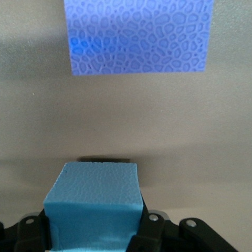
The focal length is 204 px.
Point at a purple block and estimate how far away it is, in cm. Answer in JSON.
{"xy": [139, 36], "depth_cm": 8.6}
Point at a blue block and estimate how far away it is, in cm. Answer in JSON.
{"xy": [94, 202], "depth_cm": 11.6}
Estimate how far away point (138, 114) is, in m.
0.160
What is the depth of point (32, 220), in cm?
11.4
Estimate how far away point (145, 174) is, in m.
0.182
